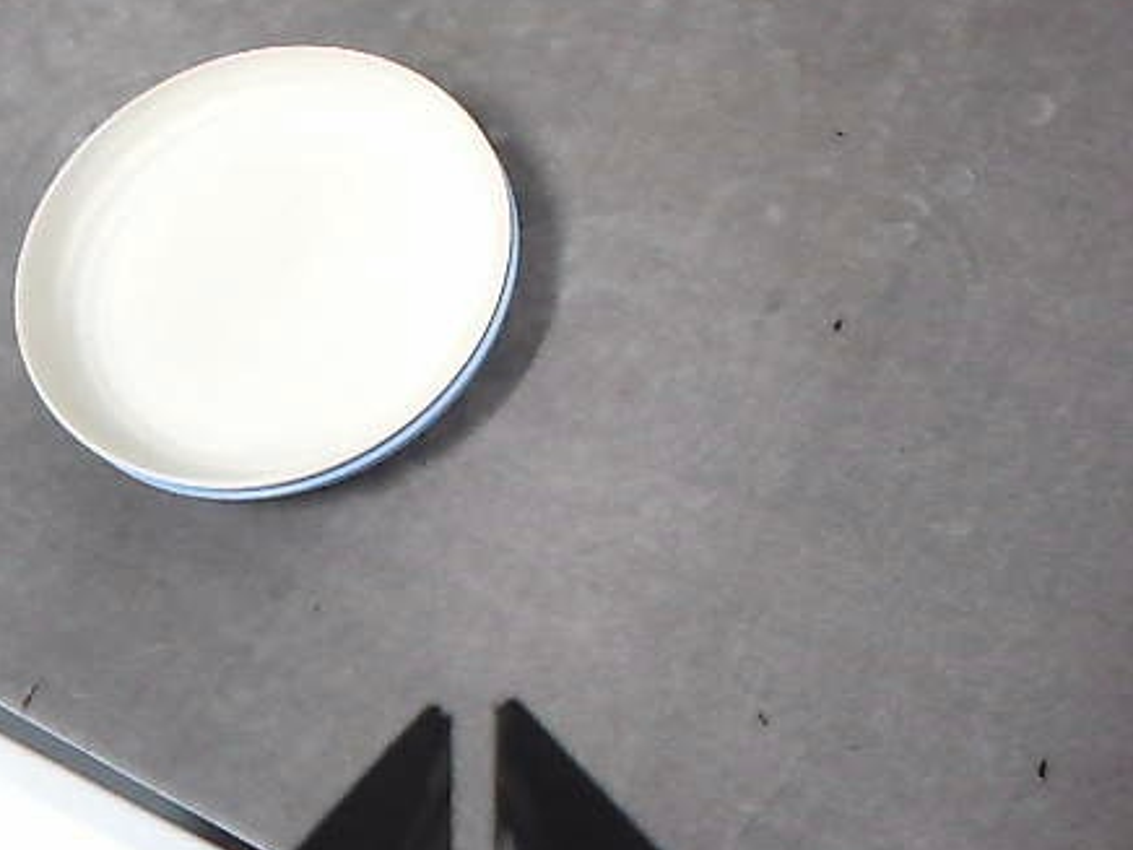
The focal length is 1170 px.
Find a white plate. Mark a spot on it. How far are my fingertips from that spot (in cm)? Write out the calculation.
Where the fingertips would meet: pixel (477, 743), depth ≈ 12.3 cm
White plate: pixel (266, 282), depth ≈ 48.9 cm
Ahead = object depth − fingertip depth = 48.9 − 12.3 = 36.6 cm
Right of the fingertips ≈ -8.5 cm
Down from the fingertips ≈ -10.5 cm
Distance = √(ahead² + right² + down²) = √(36.6² + (-8.5)² + (-10.5)²) = 39.0 cm
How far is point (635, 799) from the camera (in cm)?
37.7
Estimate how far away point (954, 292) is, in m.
0.426
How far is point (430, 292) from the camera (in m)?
0.466
